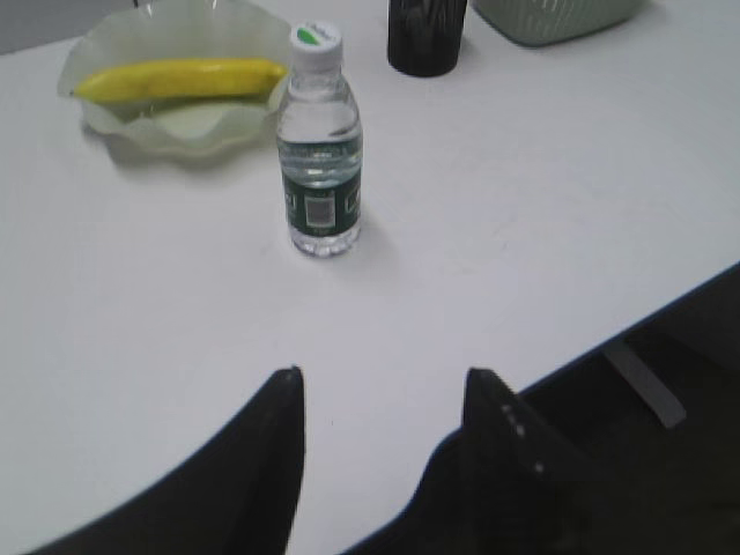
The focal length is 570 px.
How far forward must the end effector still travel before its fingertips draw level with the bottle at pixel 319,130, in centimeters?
~26.5 cm
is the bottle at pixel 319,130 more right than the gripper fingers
No
